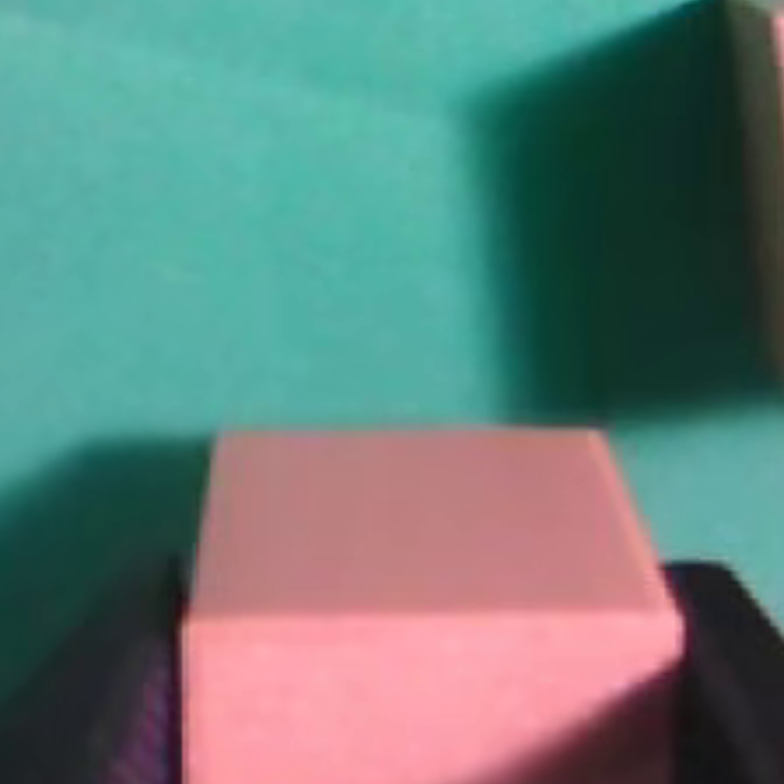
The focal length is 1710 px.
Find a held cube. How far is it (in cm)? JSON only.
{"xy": [421, 743], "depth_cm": 10.2}
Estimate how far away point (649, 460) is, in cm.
15.0
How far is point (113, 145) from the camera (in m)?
0.146
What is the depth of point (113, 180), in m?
0.147
